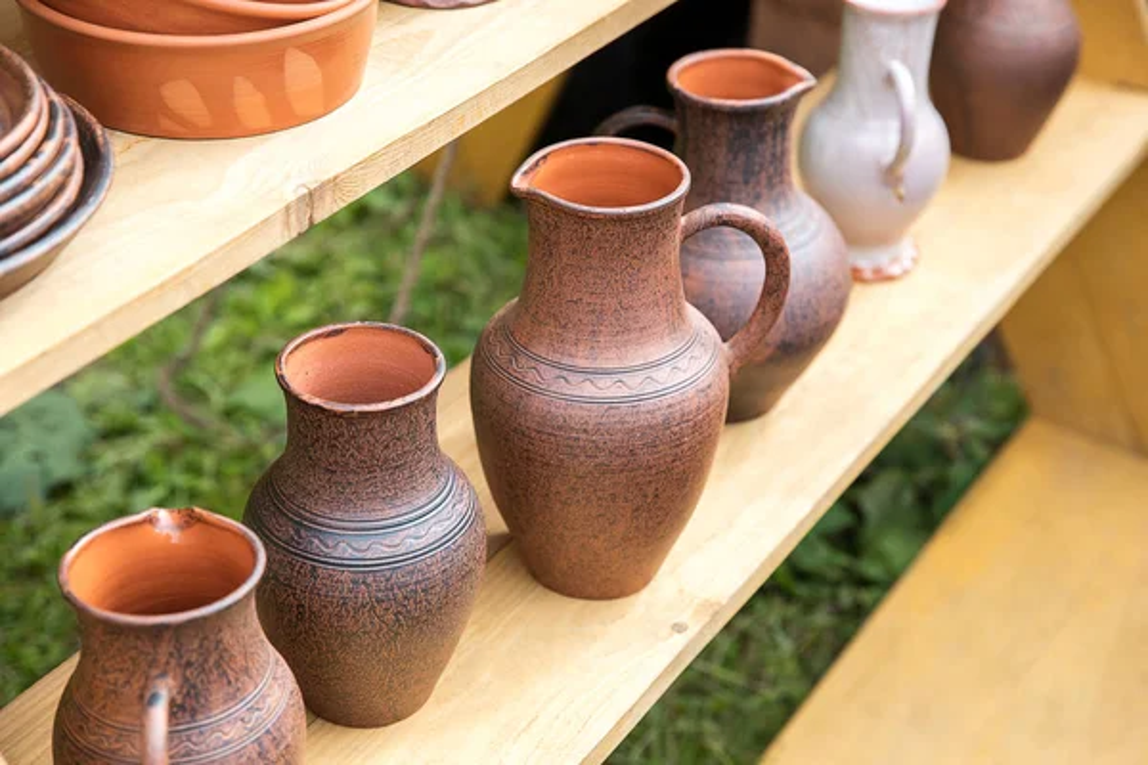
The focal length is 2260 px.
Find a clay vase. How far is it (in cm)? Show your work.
Pixel: (609, 368)
Edge pixels: (582, 597), (636, 142)
Apparent size = sqrt((636 - 582)^2 + (597 - 142)^2) = 458 px
Actual size: about 26.3 cm
Distance = focal length * actual size / apparent size = 2260 * 26.3 / 458 = 129.8 cm
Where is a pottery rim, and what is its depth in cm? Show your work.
Pixel: (173, 614)
Edge pixels: (60, 582), (266, 559)
Apparent size = sqrt((266 - 60)^2 + (582 - 559)^2) = 207 px
Actual size: about 9.9 cm
Distance = focal length * actual size / apparent size = 2260 * 9.9 / 207 = 108.1 cm
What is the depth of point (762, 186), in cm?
147.5
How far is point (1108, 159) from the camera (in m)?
1.835
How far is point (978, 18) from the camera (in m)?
1.771
